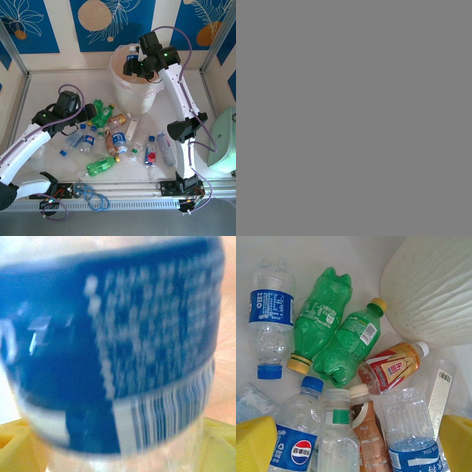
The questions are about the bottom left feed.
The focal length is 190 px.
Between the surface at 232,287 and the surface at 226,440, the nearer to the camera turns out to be the surface at 226,440.
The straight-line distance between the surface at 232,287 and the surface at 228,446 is 36.2 centimetres.
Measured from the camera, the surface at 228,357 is 34.1 centimetres away.
